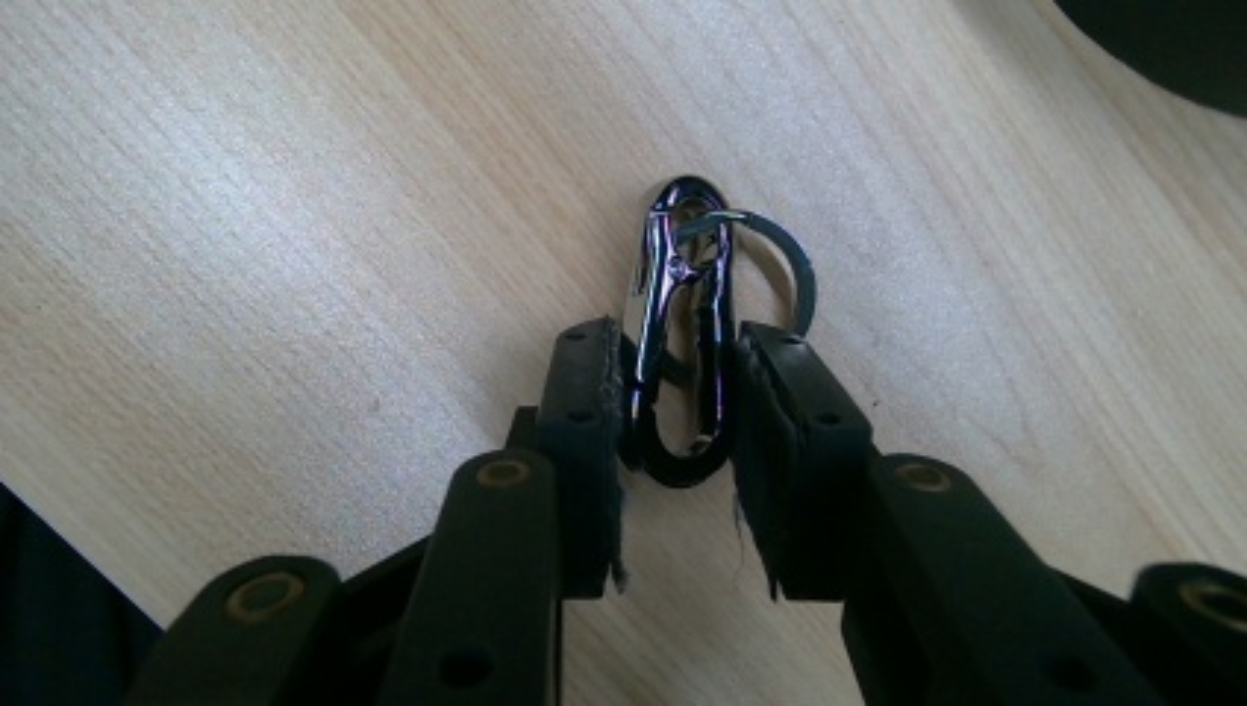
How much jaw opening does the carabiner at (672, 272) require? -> 15 mm
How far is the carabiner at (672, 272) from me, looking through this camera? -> 90 mm
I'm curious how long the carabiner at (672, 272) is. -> 50 mm
